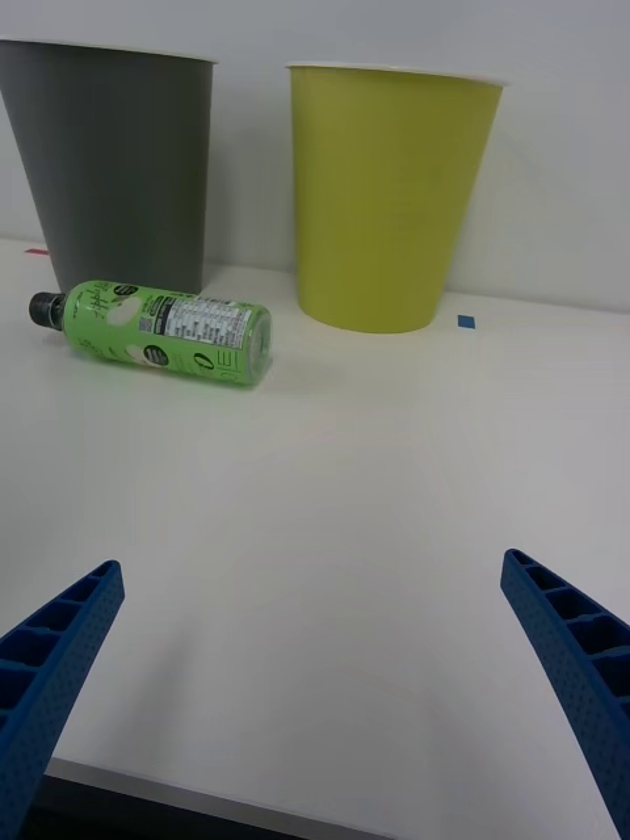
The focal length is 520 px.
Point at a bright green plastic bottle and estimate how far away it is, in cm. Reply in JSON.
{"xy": [159, 331], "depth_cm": 39.3}
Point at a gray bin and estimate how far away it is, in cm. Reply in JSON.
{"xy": [112, 164], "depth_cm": 45.2}
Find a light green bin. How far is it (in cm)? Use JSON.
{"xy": [386, 198], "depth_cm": 45.2}
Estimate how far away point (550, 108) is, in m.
0.549
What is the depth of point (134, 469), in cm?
32.2
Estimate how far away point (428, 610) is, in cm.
24.8
